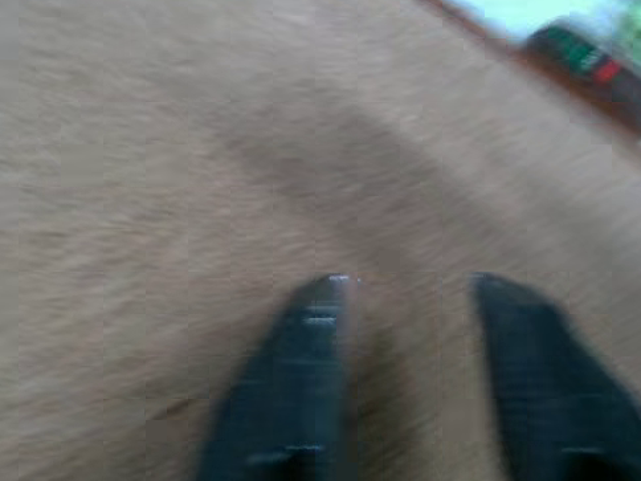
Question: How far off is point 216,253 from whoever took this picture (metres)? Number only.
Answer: 0.118

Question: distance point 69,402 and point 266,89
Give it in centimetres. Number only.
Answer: 10.7

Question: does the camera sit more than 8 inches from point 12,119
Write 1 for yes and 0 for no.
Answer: 0

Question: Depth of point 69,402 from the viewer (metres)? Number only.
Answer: 0.086

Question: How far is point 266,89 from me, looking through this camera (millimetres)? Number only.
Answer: 160

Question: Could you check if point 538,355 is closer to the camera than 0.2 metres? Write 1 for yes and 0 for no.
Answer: 1

